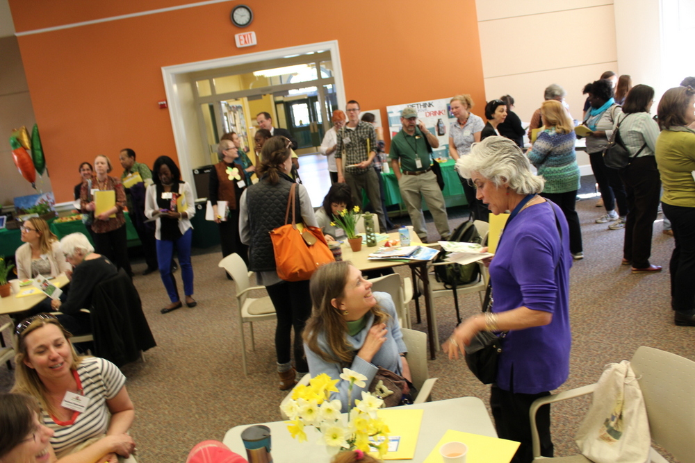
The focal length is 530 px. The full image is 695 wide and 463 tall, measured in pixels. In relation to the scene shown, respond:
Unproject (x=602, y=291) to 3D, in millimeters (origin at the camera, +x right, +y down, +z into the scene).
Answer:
(2035, 482, 4250)

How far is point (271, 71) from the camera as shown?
970 centimetres

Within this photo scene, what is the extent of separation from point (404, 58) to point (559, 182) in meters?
4.31

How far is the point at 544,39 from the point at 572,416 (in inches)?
301

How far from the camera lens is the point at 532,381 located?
1.74 metres

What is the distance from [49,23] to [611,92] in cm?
795

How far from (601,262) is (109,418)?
14.3ft

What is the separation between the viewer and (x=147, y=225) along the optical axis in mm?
7012

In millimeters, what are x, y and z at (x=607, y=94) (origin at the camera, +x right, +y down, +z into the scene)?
(2565, -1360, 5270)

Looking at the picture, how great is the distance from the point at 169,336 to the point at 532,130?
166 inches

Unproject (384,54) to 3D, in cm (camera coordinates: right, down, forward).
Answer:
(57, -272, 817)

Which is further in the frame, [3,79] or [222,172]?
[3,79]

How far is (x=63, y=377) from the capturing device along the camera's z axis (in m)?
2.01

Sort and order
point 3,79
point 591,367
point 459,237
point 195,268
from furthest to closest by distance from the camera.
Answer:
point 3,79 → point 195,268 → point 459,237 → point 591,367

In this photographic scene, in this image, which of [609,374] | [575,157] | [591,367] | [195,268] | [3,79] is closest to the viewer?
[609,374]

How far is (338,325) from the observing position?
2039 millimetres

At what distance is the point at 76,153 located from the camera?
8453 mm

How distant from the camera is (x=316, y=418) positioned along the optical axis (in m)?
1.19

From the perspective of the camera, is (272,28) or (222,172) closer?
(222,172)

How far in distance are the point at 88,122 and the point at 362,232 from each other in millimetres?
6016

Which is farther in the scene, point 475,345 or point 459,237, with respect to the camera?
point 459,237

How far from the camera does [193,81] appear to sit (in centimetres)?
919

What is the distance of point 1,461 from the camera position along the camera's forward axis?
1452 millimetres
